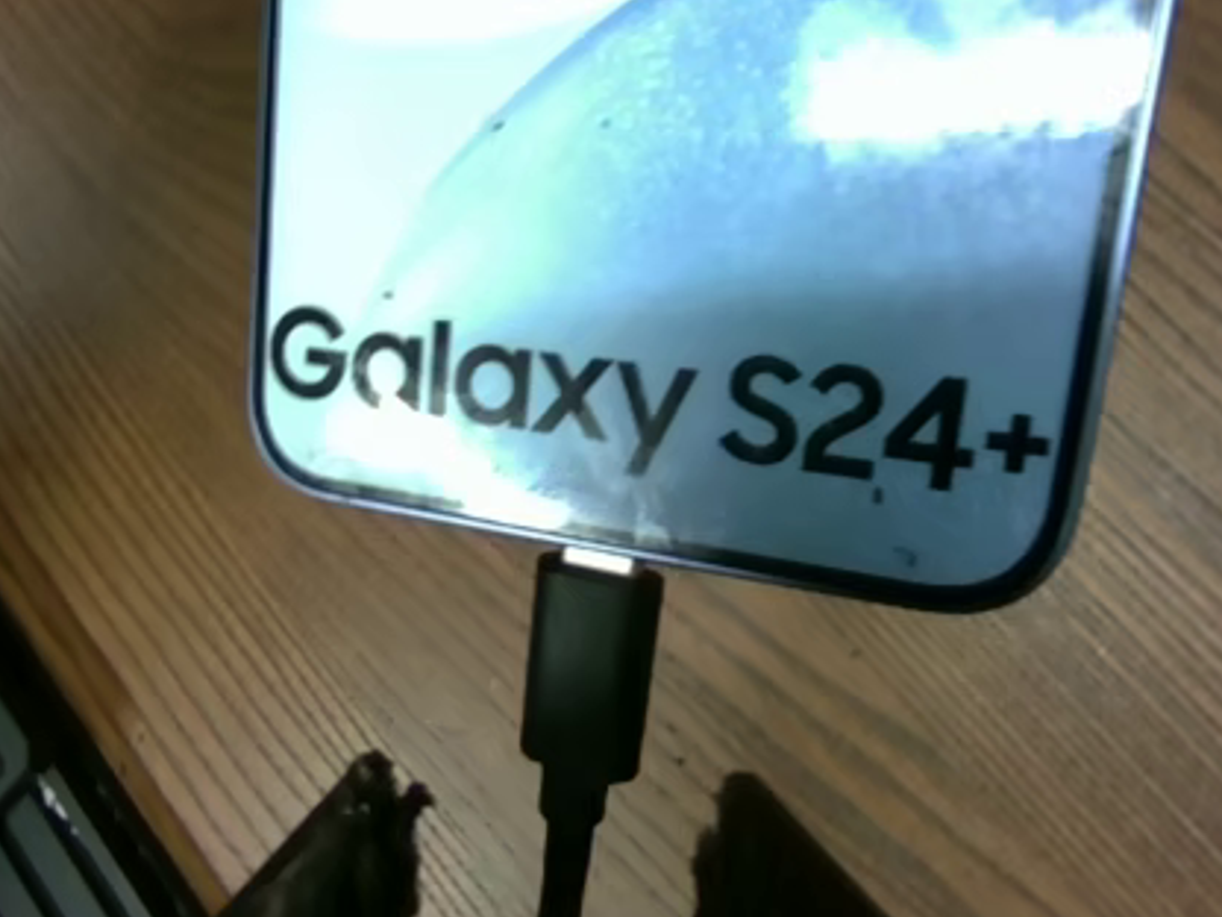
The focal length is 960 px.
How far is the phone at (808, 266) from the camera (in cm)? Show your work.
Physical size ≈ 7.3 cm
Edges: (260, 244), (1119, 280)
Apparent size = √((1119 - 260)² + (280 - 244)²) = 860 px
Distance from the camera = focal length · physical size / apparent size = 960 · 7.3 / 860 = 8.1 cm
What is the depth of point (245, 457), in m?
0.312
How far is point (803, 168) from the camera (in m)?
0.075
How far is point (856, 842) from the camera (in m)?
0.248
